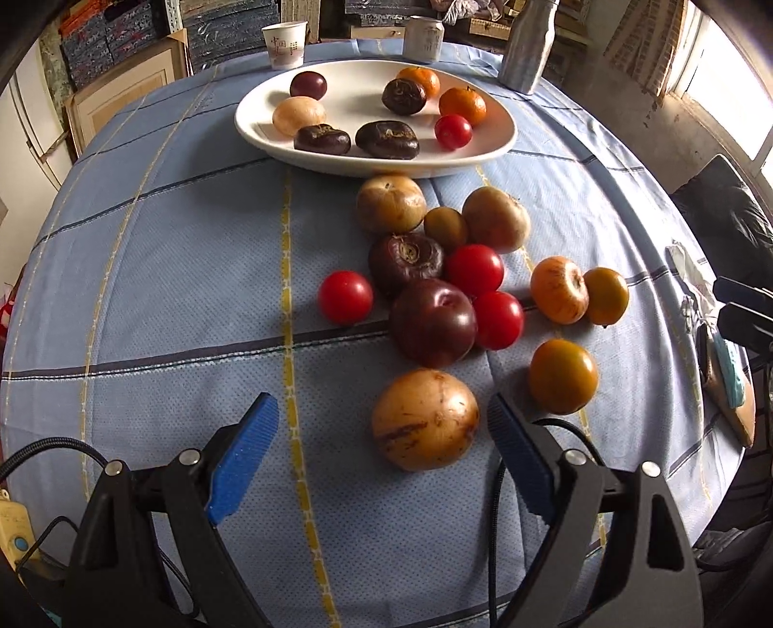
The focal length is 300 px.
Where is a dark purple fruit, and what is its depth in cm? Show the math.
Location: (398, 260)
Opposite edges: (371, 275), (438, 244)
Span in pixels = sqrt((438 - 371)**2 + (275 - 244)**2) = 74 px
True span ~ 4.0 cm
Depth = focal length * true span / span in pixels = 300 * 4.0 / 74 = 16.2 cm
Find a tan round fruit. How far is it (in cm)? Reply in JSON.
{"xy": [497, 221], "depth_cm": 15.2}
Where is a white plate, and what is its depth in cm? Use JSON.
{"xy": [355, 83], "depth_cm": 26.8}
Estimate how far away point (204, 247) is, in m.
0.17
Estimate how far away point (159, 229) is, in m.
0.17
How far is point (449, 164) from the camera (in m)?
0.17
